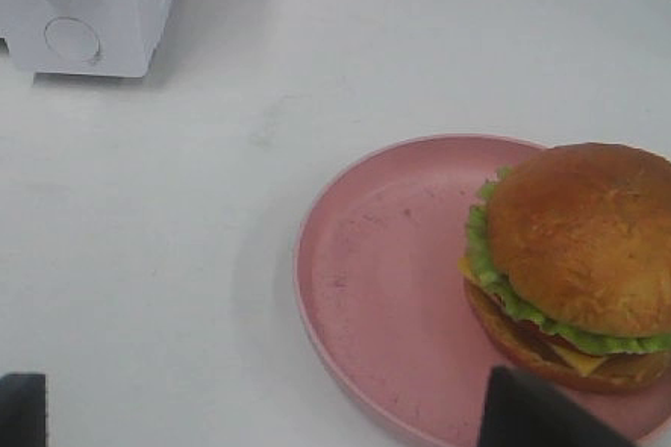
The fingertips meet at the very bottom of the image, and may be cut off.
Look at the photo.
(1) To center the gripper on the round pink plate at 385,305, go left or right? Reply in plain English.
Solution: Pretty sure it's right.
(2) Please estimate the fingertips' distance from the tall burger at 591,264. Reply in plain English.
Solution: About 24.1 centimeters.
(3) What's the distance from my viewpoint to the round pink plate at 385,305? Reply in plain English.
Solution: 40.3 centimeters from the camera.
